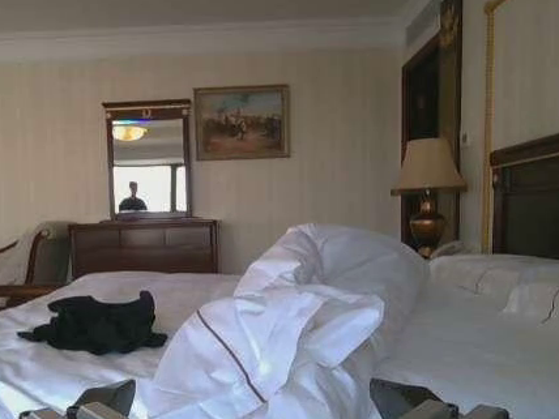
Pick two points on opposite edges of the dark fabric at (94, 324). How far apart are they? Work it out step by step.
True size ~ 26.5 cm
Opposite edges: (34, 329), (154, 320)
Apparent size = sqrt((154 - 34)**2 + (329 - 320)**2) = 120 px
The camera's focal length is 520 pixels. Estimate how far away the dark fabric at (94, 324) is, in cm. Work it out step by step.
Distance from the camera = focal length * true size / apparent size = 520 * 26.5 / 120 = 114.8 cm
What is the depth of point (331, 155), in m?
4.33
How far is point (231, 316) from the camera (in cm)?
82.6
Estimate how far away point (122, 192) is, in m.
4.39
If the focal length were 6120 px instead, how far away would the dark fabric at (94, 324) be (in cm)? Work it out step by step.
Distance from the camera = focal length * true size / apparent size = 6120 * 26.5 / 120 = 1351.5 cm
